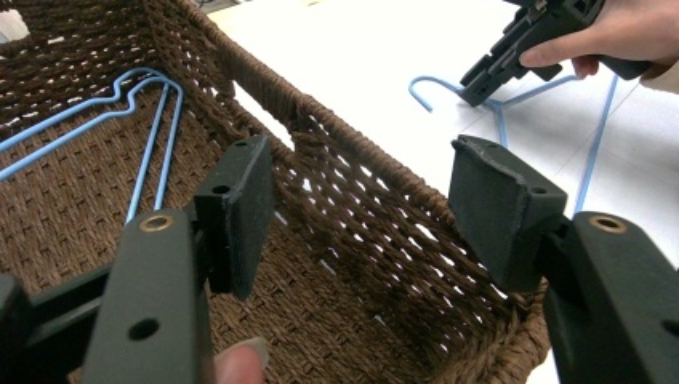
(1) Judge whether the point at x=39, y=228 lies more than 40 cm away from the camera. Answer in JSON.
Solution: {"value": false}
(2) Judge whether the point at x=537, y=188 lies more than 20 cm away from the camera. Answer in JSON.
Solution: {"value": false}
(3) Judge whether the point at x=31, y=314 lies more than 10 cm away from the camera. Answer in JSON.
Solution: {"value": false}
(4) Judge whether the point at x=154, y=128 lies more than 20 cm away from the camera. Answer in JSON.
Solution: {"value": true}
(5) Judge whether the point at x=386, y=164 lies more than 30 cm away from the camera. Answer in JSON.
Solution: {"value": false}
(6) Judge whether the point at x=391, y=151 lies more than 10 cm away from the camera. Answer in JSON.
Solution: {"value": true}
